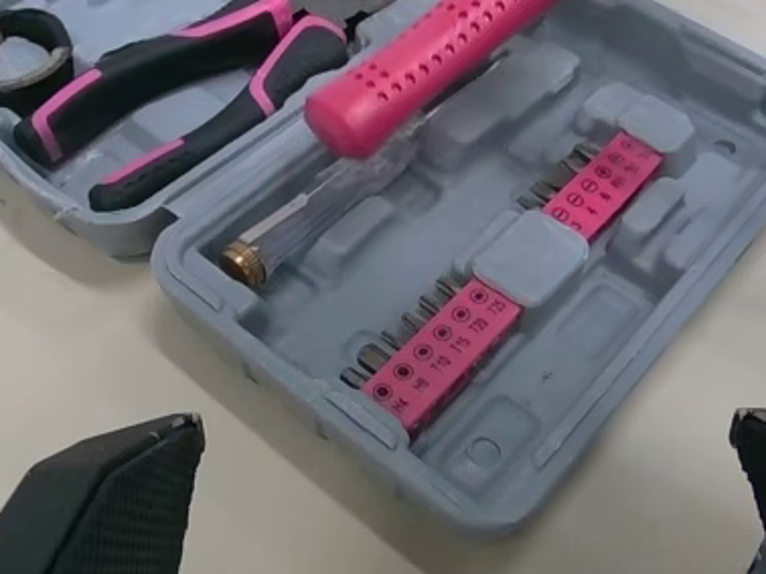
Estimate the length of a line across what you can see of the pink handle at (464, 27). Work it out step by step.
True span ≈ 1.8 cm
Endpoints: (443, 0), (486, 57)
Apparent span = √((486 - 443)² + (57 - 0)²) = 71 px
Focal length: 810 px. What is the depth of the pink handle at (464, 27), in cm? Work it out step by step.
Distance from the camera = focal length × true span / apparent span = 810 × 1.8 / 71 = 20.5 cm
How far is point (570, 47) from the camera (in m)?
0.268
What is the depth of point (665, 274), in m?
0.219
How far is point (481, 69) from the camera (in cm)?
25.3
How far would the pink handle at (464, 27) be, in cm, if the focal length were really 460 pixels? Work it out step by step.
Distance from the camera = focal length × true span / apparent span = 460 × 1.8 / 71 = 11.7 cm
